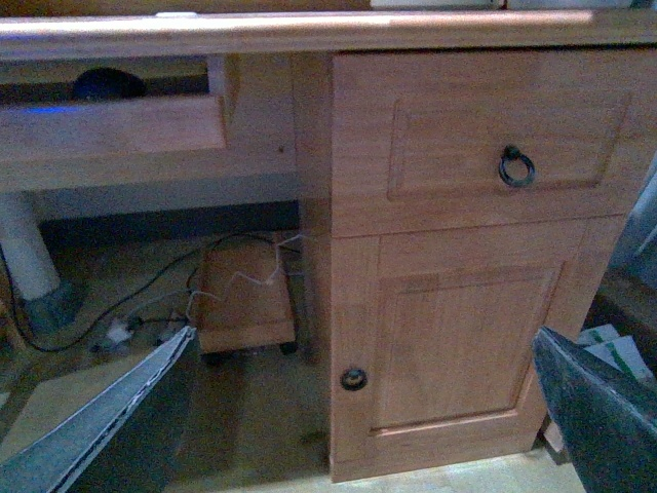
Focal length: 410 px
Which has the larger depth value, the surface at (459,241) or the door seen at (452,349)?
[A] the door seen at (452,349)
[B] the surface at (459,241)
[A]
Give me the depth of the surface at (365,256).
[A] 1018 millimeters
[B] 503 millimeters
[B]
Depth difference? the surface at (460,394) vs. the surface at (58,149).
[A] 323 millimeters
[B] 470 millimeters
[A]
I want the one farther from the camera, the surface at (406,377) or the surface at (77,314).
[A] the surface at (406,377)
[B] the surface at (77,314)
[B]
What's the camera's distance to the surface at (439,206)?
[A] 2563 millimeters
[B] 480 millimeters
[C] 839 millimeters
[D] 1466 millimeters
[B]
